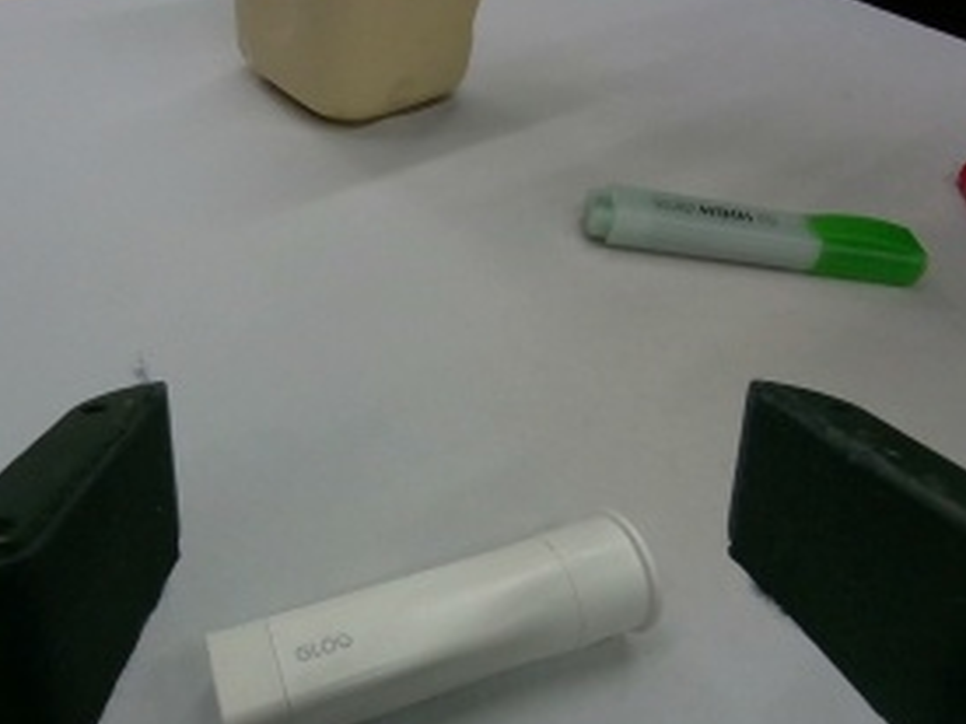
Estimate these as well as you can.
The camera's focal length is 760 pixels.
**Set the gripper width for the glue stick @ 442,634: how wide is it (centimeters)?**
I'd estimate 2.2 centimeters.

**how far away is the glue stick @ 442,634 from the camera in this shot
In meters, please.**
The glue stick @ 442,634 sits about 0.139 meters away.

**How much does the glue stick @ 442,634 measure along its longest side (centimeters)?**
It's about 8.6 centimeters long.

